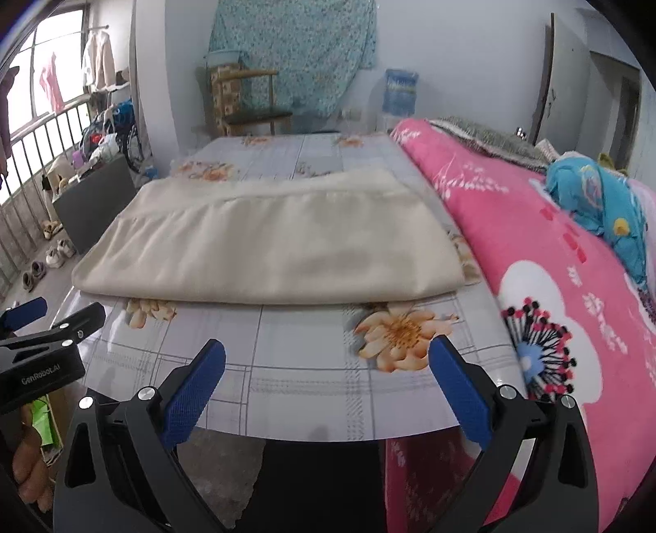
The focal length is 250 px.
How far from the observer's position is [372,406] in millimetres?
181

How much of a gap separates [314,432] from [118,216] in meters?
0.446

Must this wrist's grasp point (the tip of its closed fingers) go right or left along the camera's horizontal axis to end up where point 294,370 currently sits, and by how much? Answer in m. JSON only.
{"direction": "left", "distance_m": 0.027}

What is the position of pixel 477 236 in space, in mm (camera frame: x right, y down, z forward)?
(225, -52, 320)

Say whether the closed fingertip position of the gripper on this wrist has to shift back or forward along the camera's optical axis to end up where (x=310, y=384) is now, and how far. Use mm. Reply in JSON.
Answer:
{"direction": "forward", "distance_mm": 66}

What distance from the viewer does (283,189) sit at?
341 mm

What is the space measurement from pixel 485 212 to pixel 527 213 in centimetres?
13.1

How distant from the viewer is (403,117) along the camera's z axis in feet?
5.288

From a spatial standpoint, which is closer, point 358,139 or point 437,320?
point 437,320

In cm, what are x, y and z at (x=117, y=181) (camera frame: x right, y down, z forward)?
(-125.1, -54.8, 106.7)

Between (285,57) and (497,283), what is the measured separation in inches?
84.10

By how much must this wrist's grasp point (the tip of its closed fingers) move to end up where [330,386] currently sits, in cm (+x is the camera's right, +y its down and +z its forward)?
(0.4, 5.8, 6.5)

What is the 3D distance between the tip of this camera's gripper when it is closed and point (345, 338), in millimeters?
103

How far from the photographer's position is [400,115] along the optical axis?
5.283ft

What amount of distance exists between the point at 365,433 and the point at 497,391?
137 millimetres

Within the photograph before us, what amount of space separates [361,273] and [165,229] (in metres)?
0.258

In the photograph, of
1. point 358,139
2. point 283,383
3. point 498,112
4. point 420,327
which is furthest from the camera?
point 498,112

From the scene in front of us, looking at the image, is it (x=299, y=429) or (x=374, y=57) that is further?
(x=374, y=57)

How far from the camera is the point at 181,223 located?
0.935 ft

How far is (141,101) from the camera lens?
3.738 ft

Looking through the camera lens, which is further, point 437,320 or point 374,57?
point 374,57

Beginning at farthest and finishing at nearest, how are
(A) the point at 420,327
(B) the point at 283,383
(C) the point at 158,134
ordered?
(C) the point at 158,134, (A) the point at 420,327, (B) the point at 283,383

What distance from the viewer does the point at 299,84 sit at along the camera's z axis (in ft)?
5.301

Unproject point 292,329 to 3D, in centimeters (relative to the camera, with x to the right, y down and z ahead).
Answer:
(-3.0, 5.5, 23.2)

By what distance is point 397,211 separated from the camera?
0.315 m

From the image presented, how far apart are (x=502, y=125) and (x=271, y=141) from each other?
225.2 cm

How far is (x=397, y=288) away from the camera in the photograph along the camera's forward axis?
24.3 centimetres
